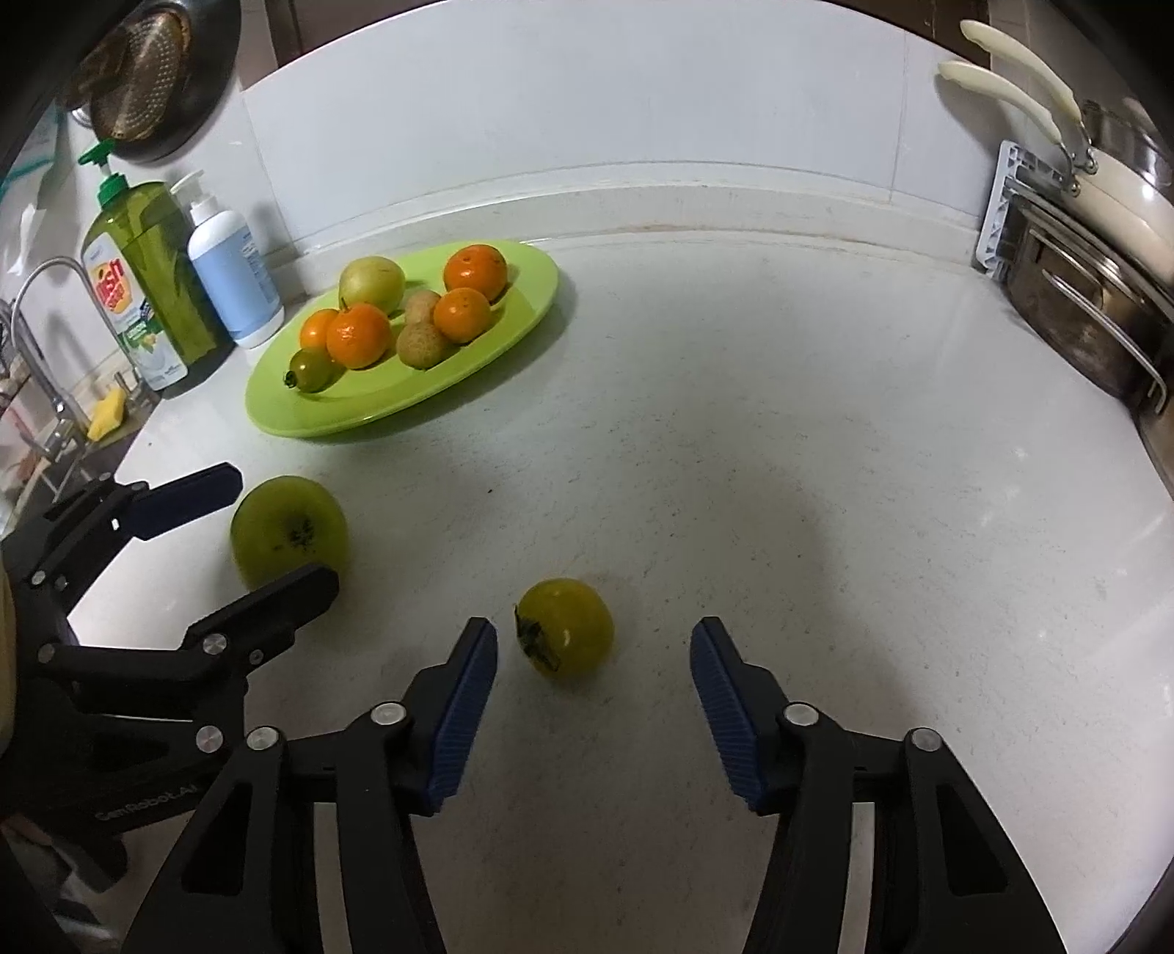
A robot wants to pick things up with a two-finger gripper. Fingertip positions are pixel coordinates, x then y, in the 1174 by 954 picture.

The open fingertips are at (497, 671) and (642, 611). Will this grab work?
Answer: Yes

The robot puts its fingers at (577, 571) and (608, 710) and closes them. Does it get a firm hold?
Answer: Yes

